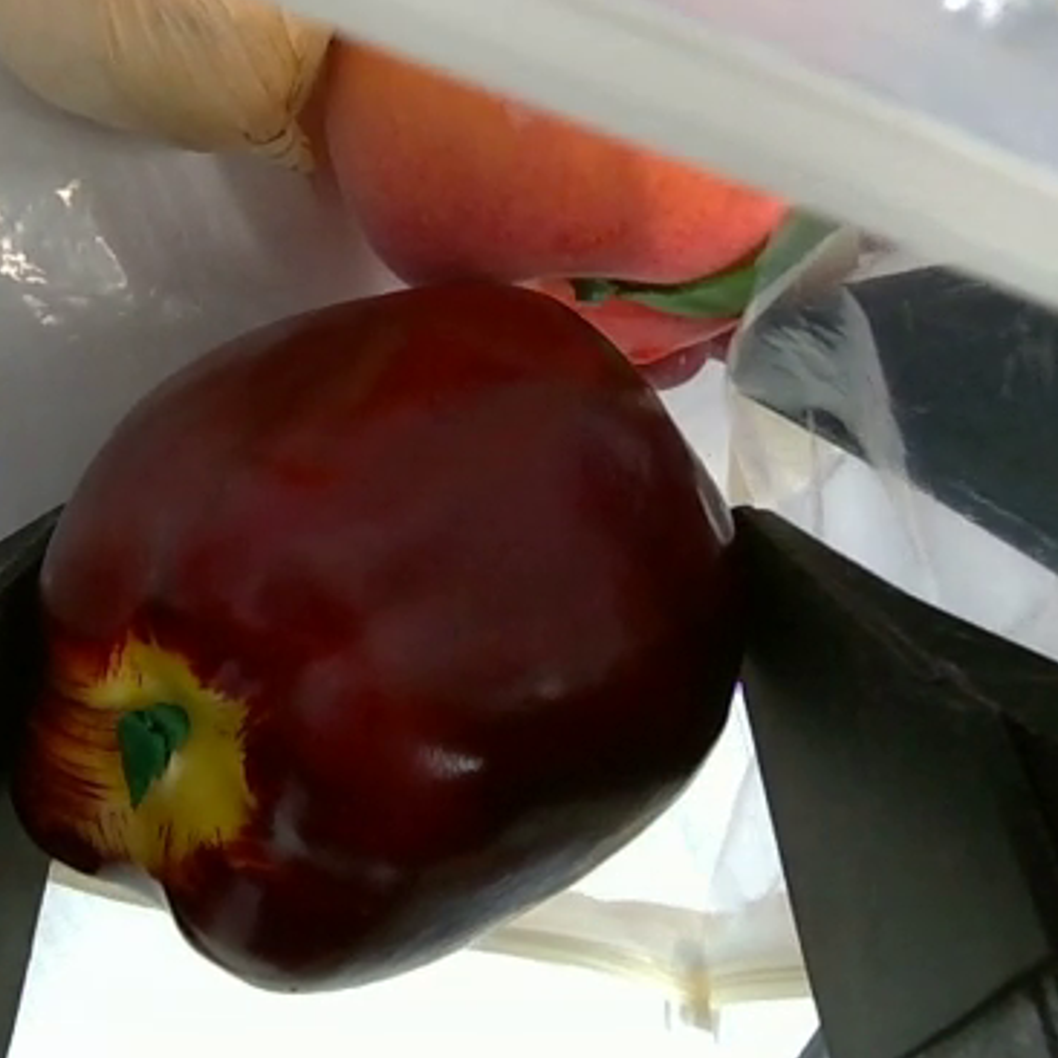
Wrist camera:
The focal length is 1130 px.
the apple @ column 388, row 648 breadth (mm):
76
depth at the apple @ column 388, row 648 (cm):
9.4
